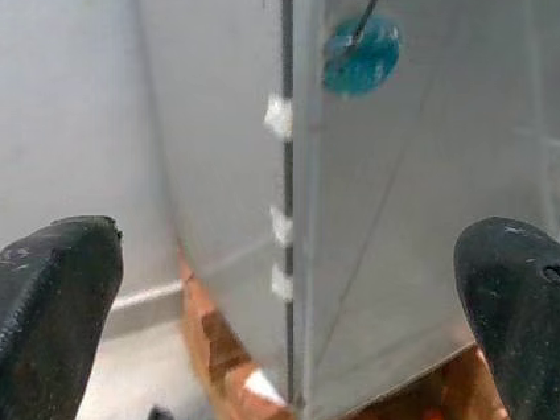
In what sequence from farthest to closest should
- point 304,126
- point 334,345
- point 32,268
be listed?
point 334,345 → point 304,126 → point 32,268

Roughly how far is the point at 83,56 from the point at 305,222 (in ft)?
1.69

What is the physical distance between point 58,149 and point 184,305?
372mm

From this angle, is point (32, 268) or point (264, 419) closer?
point (32, 268)

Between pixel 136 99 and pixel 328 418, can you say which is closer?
pixel 328 418

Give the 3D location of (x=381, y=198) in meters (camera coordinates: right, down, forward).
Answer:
(0.093, -0.010, 0.504)

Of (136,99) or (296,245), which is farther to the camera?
(136,99)

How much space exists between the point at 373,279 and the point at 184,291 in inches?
21.02

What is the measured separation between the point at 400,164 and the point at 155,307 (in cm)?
75.2

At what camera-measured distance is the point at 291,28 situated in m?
0.39

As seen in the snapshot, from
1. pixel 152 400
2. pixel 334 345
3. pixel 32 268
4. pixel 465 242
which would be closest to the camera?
pixel 32 268

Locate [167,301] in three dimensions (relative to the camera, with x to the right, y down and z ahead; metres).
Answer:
(-0.235, 0.191, 1.107)

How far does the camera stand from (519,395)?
84mm

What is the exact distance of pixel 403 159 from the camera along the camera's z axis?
489 millimetres

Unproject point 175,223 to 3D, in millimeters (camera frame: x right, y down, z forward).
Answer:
(-198, 26, 1003)

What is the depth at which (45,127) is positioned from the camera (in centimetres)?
82.9

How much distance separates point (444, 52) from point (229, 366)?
0.65m

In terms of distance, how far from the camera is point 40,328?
0.07 metres

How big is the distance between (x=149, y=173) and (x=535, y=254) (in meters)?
0.91

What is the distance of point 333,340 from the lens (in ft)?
1.94

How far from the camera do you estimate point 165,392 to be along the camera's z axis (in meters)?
0.98

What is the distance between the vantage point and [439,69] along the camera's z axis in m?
0.45

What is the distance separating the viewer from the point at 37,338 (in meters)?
0.06
